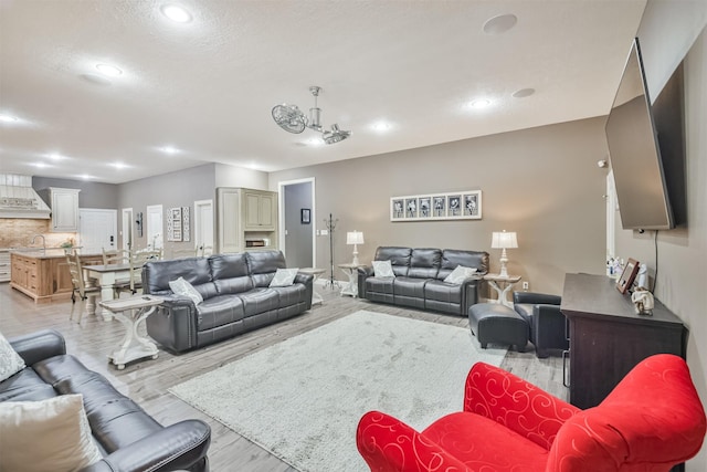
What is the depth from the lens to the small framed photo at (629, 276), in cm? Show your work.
Edge pixels: (635, 259), (620, 292)
Actual size across the line of sight ≈ 25.2 cm
Apparent size = √((635 - 620)² + (292 - 259)²) = 36 px
Focal length ≈ 310 px
Depth = focal length · actual size / apparent size = 310 · 25.2 / 36 = 217.0 cm
